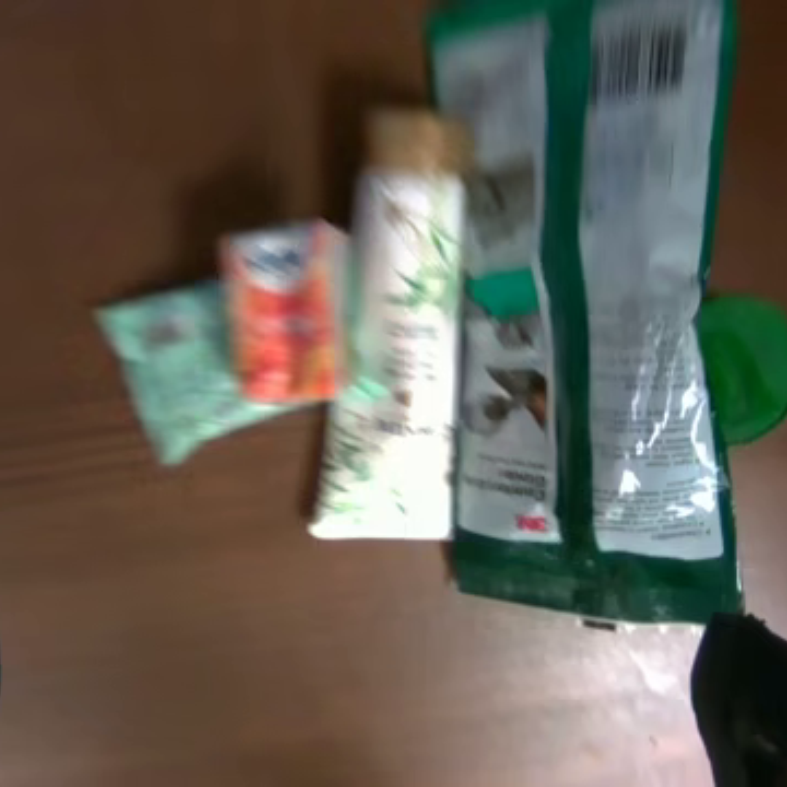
With 12 o'clock as straight ahead, which is closer to the direction of the pale green wipes pack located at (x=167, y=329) for a viewer in front of the camera looking back at it: 9 o'clock or 3 o'clock?
3 o'clock
Does hugging the left side of the frame give less or more clearance from the pale green wipes pack than hugging the right side?
less
